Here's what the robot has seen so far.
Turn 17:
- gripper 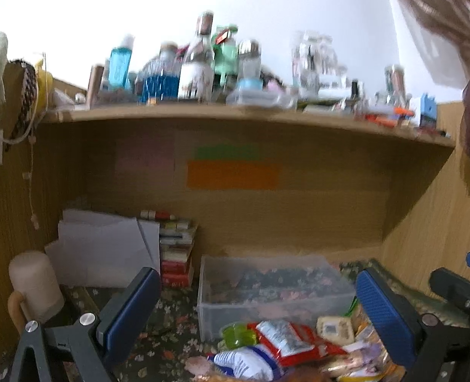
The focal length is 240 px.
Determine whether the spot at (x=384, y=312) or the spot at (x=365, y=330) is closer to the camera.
the spot at (x=384, y=312)
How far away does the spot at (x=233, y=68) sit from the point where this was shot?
39.1 cm
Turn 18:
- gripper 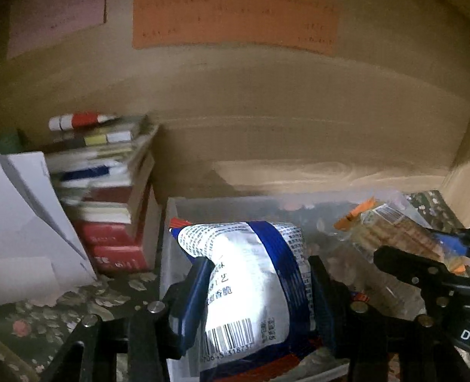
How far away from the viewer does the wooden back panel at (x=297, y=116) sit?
24.8 cm
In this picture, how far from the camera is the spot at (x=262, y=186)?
30.2 cm
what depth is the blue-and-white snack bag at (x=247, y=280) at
8.4 cm
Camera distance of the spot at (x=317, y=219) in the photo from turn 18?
28.2 cm
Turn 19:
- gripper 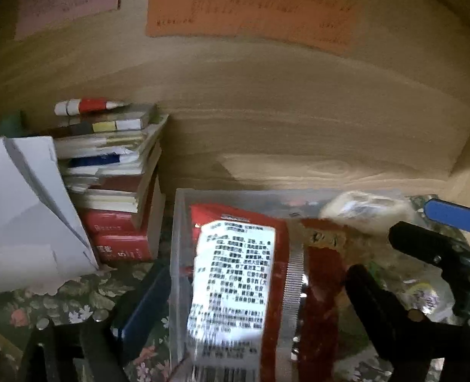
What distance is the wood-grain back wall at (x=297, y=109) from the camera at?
24.2 cm
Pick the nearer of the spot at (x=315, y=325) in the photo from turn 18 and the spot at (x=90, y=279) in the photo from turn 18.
the spot at (x=315, y=325) in the photo from turn 18
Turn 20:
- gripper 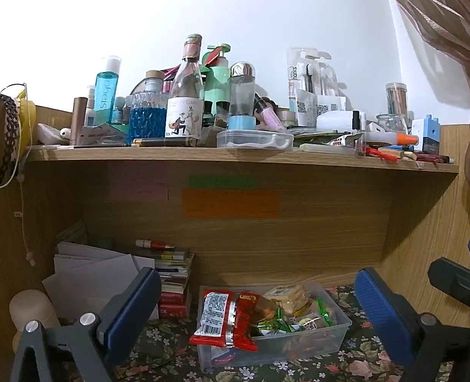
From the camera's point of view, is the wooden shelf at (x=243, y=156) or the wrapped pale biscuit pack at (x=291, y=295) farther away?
the wrapped pale biscuit pack
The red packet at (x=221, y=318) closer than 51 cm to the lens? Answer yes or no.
yes
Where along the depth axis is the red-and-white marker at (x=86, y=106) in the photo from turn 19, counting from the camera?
19.3 cm
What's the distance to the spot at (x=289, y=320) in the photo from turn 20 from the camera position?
33.7 cm
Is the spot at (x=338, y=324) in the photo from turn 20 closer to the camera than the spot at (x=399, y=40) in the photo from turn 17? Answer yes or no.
yes
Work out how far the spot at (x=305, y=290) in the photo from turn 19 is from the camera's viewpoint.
9.3 cm
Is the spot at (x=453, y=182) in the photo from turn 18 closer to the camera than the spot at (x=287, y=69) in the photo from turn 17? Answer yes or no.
yes
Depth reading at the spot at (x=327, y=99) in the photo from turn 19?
23.5 cm
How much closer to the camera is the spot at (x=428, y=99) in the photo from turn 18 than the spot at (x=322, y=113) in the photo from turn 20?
17.9 cm
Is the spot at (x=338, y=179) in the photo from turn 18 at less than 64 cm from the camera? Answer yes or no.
yes
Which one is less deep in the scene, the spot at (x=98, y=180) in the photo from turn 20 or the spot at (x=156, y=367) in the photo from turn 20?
the spot at (x=156, y=367) in the photo from turn 20
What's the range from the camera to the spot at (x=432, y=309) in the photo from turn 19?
11.7 cm
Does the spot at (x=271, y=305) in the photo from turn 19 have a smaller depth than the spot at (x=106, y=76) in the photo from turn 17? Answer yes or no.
yes
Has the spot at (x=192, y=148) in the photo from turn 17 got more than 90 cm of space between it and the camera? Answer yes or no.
no
